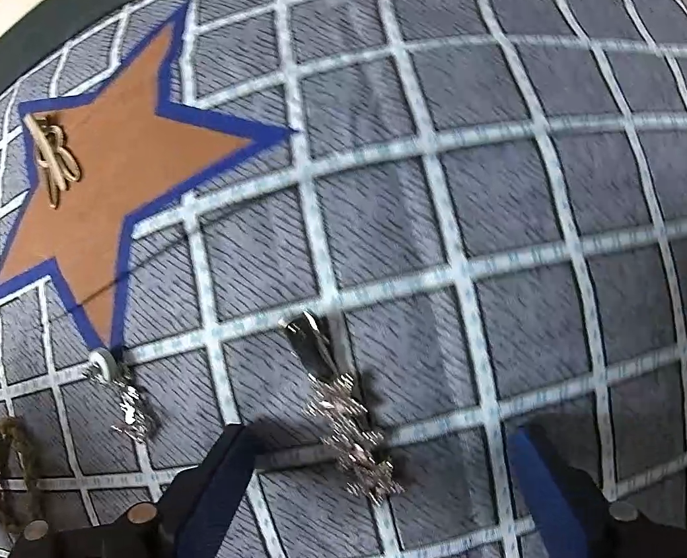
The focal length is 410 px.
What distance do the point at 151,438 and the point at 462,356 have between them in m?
0.10

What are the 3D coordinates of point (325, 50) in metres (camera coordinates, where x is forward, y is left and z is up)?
(0.127, 0.008, 0.081)

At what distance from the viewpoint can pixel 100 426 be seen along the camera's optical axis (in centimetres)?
12.1

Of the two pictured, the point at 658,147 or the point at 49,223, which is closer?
the point at 658,147

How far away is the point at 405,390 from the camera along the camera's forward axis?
0.11 metres

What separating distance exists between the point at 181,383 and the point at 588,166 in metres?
0.15

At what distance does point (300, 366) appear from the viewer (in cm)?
11.5

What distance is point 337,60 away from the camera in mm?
126

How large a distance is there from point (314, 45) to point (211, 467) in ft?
0.45

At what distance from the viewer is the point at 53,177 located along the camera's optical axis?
135 millimetres

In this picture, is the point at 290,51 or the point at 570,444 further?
the point at 290,51

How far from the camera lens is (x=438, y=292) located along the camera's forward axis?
0.11 metres

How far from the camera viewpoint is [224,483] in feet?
0.28

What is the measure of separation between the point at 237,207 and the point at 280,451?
75mm

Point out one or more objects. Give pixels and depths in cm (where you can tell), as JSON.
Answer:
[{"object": "brown star", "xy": [114, 183], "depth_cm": 13.1}, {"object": "silver chain", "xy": [349, 422]}, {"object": "cream hair clip", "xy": [55, 157], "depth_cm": 13.6}, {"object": "white bead", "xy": [102, 366], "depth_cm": 12.2}]

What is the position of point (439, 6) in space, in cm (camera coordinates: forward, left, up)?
(12.5, -3.3, 10.5)

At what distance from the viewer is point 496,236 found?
113mm

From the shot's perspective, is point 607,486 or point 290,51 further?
point 290,51
